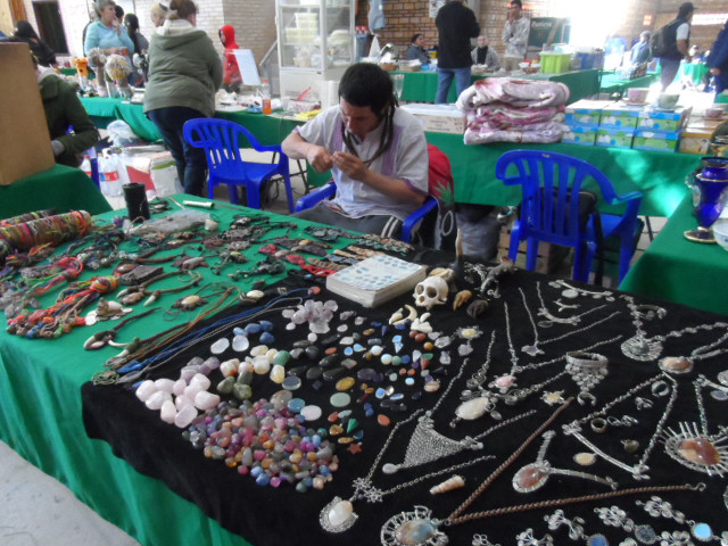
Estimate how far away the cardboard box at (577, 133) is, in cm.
295.5
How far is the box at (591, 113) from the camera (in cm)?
291.5
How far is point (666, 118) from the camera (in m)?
2.683
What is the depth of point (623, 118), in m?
2.776
